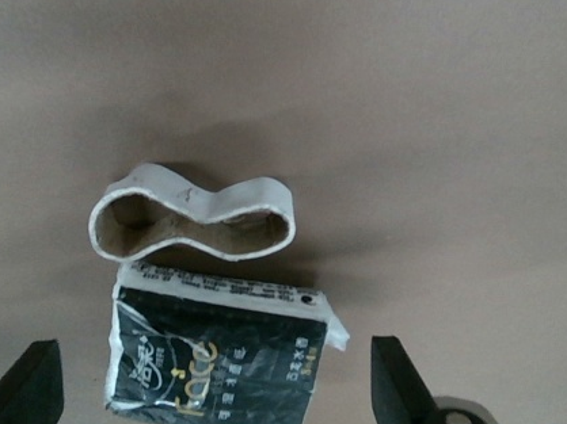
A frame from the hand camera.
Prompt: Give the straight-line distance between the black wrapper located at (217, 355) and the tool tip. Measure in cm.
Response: 2cm

